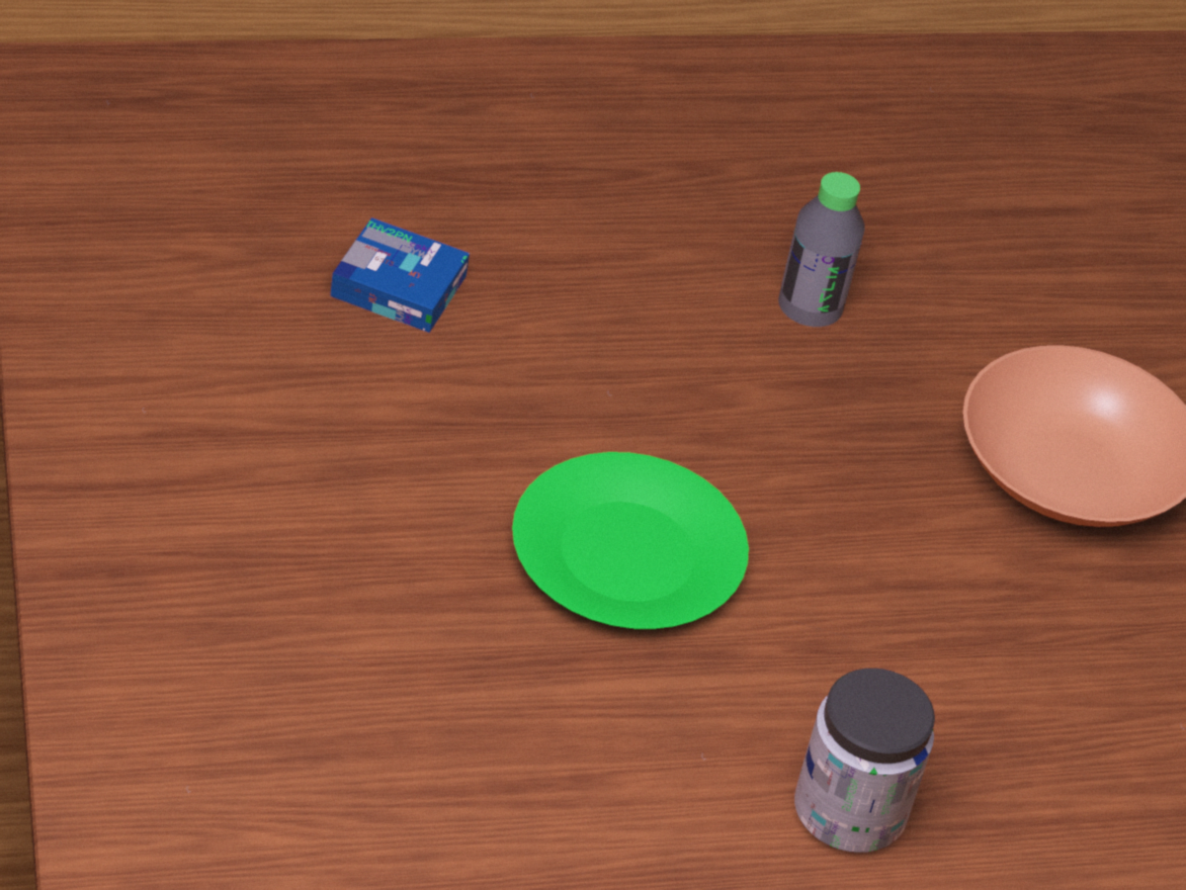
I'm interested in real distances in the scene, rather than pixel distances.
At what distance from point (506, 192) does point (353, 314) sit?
197 millimetres

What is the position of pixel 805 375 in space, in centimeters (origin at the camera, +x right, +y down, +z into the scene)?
(16.5, -5.4, 239.7)

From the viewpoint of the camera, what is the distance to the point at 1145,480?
235.3cm

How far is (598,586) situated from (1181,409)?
1.599 feet

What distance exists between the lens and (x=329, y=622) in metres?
2.158

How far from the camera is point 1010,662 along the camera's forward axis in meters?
2.217

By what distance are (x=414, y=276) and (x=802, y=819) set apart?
1.824 ft

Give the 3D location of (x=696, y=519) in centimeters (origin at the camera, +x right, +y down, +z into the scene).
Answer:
(7.5, 5.4, 226.1)

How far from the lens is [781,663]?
2187 mm

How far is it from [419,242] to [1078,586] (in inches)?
22.47

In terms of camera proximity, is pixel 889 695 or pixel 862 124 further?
pixel 862 124

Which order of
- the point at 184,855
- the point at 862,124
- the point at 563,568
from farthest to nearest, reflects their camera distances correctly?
1. the point at 862,124
2. the point at 563,568
3. the point at 184,855

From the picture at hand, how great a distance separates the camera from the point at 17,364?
7.522 ft

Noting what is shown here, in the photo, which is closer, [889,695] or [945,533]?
[889,695]

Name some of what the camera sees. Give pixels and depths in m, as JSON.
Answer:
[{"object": "box", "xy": [399, 275], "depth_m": 2.376}, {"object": "bowl", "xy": [1078, 435], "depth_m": 2.384}]

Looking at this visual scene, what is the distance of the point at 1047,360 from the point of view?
2392 millimetres

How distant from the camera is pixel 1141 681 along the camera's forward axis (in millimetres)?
2220

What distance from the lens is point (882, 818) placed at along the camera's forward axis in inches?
80.63
